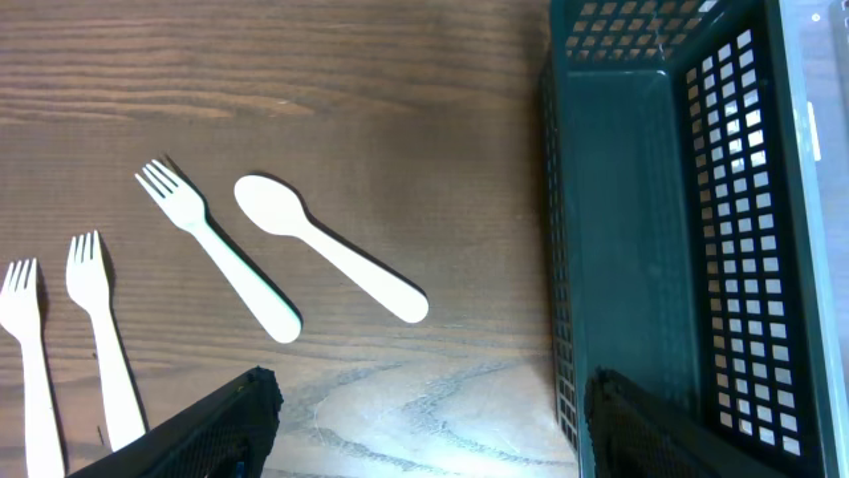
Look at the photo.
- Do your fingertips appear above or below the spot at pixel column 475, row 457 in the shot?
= above
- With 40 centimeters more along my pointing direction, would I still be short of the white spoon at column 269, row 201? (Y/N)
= N
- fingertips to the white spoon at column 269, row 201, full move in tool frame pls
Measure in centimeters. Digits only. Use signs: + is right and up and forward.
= [-11.3, -3.9, 21.9]
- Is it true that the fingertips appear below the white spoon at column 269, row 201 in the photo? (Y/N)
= Y
